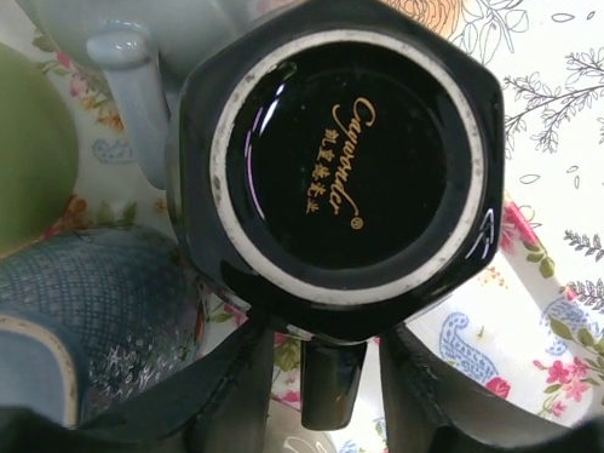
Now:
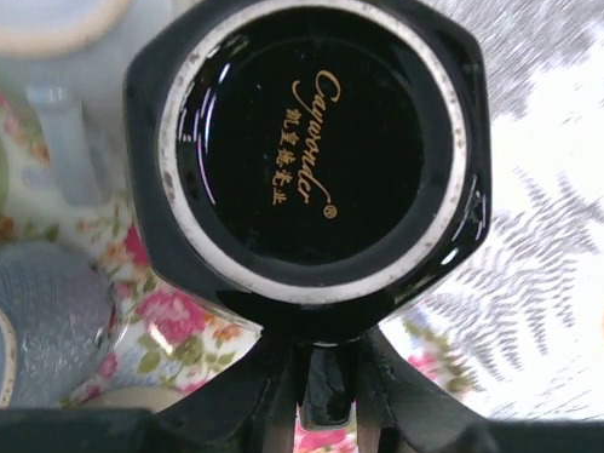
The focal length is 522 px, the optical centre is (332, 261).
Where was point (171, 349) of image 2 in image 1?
hidden
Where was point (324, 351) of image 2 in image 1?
moved
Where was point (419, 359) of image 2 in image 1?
[566, 366]
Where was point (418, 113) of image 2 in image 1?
moved
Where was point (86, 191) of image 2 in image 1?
[162, 168]
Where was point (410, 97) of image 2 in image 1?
moved
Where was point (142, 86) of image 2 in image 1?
moved
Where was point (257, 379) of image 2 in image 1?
on the gripper
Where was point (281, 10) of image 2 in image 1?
moved
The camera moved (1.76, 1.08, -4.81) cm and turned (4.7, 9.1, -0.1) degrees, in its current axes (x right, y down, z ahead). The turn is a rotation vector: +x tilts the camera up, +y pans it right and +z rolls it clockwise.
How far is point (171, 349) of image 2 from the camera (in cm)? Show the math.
In image 1: hidden, so can't triangulate
Estimated depth ≈ 24.5 cm
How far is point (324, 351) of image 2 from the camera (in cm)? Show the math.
In image 1: it moved, so can't triangulate
Estimated depth ≈ 11.9 cm
